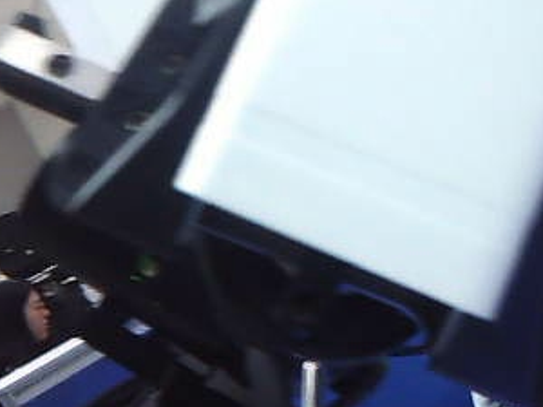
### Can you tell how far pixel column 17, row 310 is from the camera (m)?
2.847 meters

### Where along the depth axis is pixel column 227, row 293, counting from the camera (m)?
0.194 meters

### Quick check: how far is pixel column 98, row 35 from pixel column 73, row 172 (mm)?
1800 millimeters

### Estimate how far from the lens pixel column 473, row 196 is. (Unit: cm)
9.7 centimeters

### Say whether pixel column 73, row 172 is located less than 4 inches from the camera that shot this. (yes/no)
No

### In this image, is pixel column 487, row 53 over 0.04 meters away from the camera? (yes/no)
Yes

